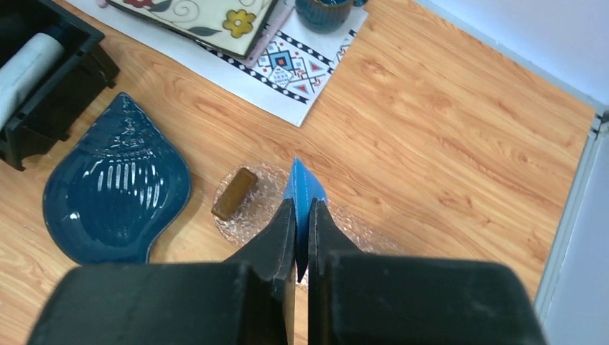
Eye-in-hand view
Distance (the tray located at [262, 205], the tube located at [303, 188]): 29.1 centimetres
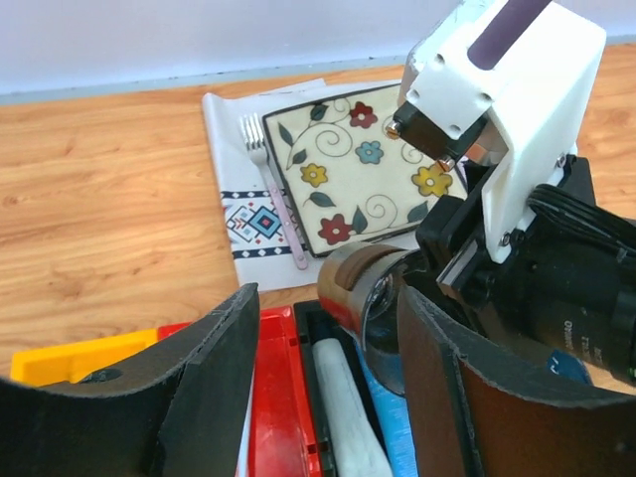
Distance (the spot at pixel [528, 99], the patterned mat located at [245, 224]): 41.0 centimetres
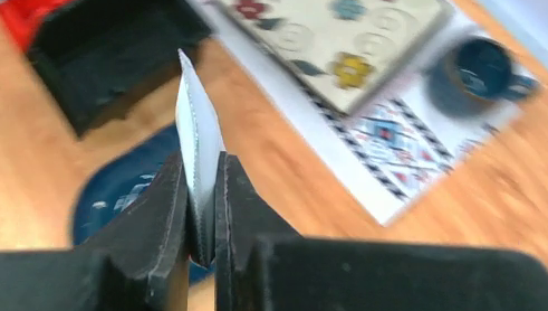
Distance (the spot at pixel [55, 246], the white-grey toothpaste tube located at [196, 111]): 43.1 centimetres
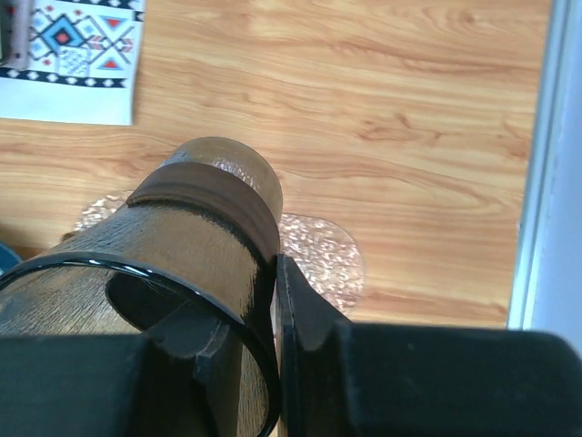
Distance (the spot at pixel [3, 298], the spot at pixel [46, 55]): 34.7 centimetres
